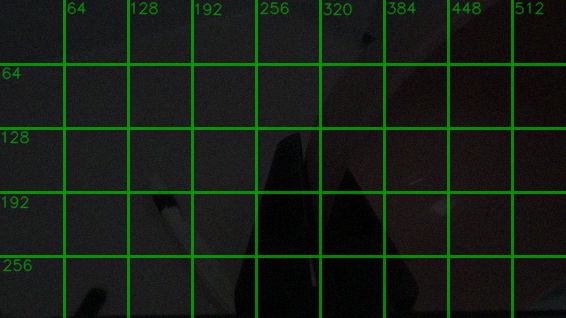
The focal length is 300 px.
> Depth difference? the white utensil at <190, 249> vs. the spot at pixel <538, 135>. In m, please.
0.200
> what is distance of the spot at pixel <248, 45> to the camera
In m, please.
0.687
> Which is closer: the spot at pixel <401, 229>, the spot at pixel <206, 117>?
spot at pixel <401, 229>
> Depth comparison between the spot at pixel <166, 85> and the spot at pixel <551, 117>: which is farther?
spot at pixel <166, 85>
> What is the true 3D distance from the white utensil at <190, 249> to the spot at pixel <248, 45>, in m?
0.509
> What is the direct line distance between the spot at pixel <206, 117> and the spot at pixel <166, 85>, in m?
0.109
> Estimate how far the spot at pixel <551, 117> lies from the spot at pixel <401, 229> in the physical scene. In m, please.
0.082
